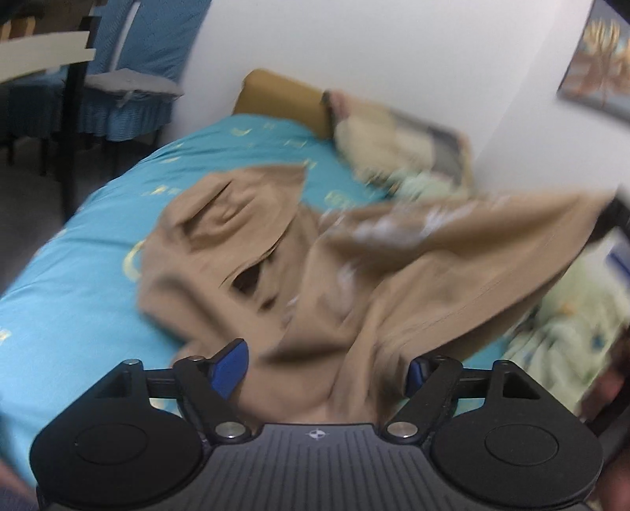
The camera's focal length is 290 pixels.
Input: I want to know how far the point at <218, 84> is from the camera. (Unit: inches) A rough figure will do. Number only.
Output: 41
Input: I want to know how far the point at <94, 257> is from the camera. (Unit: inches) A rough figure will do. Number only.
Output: 11
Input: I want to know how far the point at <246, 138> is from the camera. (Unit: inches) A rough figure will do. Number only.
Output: 29
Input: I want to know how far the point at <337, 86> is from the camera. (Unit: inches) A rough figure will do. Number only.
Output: 41
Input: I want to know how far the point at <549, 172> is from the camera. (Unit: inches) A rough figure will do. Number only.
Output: 30
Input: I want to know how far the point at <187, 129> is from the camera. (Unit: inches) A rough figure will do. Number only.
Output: 45
